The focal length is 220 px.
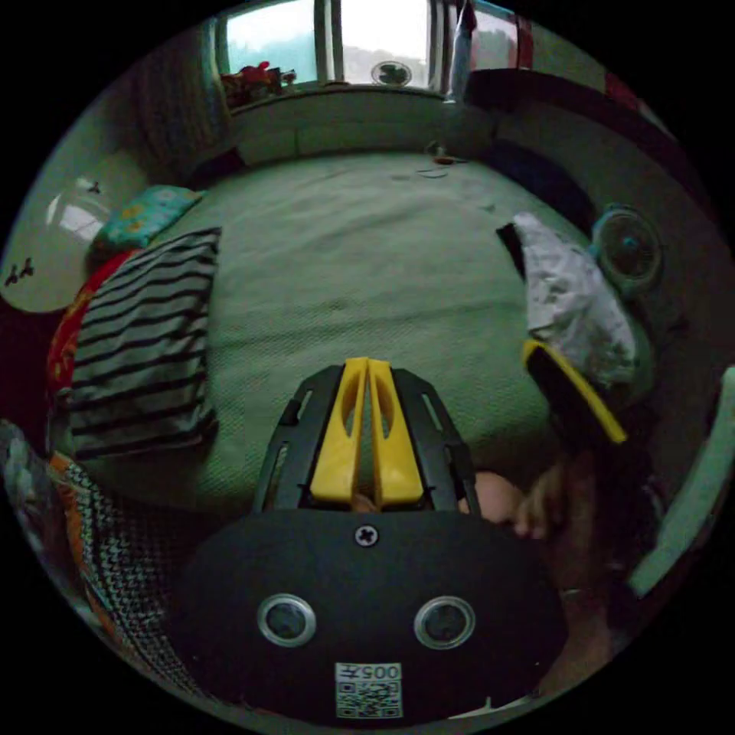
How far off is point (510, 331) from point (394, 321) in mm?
192

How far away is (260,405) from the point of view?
0.273 meters

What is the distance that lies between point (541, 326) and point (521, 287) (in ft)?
0.351

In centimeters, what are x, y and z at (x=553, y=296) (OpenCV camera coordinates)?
(32.2, -13.6, 28.5)

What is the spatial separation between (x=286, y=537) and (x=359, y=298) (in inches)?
13.19

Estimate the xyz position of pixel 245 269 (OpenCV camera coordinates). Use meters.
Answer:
(-0.254, -0.210, 0.365)

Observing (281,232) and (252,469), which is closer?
(252,469)

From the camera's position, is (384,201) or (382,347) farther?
(384,201)

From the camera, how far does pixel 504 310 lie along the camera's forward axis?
0.324 metres

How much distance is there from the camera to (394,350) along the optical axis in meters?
0.298

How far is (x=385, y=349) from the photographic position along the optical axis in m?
0.299

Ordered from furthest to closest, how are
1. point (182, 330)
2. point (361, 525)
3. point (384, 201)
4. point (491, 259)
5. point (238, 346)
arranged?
point (384, 201) > point (491, 259) > point (238, 346) > point (182, 330) > point (361, 525)

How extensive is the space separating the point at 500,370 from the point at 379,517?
0.973ft

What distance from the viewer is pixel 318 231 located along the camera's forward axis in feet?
1.362

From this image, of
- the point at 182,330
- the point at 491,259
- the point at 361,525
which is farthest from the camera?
the point at 491,259

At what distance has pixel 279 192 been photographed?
55.6cm

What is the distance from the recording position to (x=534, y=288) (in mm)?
311

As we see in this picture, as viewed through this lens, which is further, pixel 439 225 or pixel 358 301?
pixel 439 225

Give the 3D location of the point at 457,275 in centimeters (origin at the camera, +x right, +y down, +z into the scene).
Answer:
(15.9, -18.1, 35.6)

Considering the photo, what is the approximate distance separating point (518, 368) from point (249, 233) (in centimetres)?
64.4

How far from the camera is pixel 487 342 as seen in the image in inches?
11.80

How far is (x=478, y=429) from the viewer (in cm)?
25.1

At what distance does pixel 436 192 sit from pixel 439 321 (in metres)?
0.571
